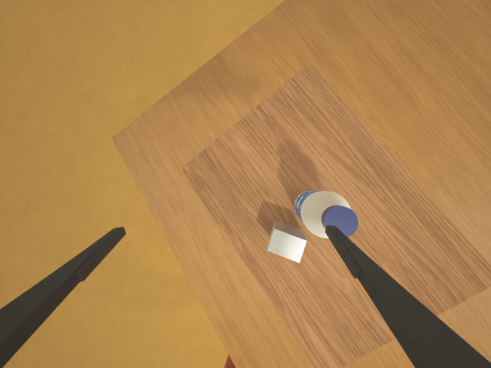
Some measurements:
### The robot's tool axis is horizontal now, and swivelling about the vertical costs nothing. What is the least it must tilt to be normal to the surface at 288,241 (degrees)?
90 degrees

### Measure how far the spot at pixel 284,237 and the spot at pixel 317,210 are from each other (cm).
9 centimetres

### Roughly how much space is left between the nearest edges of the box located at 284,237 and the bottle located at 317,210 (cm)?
2 centimetres

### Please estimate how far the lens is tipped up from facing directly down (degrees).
11 degrees

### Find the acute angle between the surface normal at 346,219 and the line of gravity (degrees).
0 degrees

